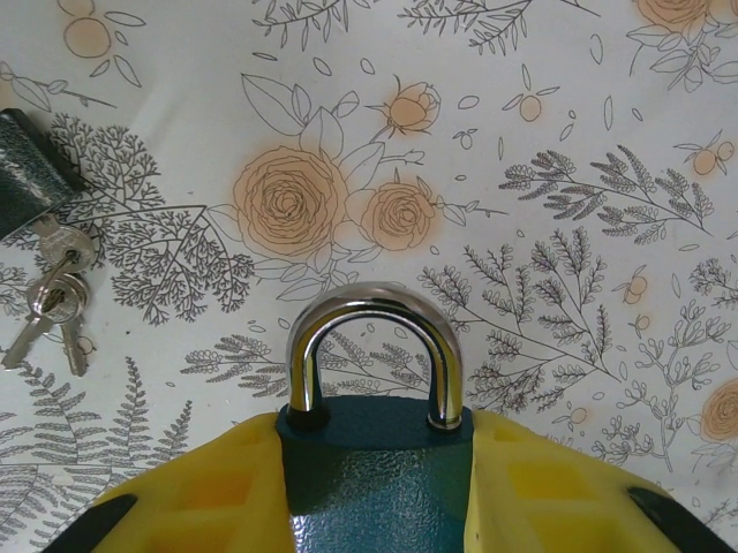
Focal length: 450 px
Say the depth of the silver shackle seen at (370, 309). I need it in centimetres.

7.9 centimetres

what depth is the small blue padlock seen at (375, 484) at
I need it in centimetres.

8.0 centimetres

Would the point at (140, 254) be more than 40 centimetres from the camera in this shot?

no

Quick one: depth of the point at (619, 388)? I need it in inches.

8.7 inches

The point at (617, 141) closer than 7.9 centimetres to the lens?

no

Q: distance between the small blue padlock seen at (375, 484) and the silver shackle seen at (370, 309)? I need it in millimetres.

31 millimetres

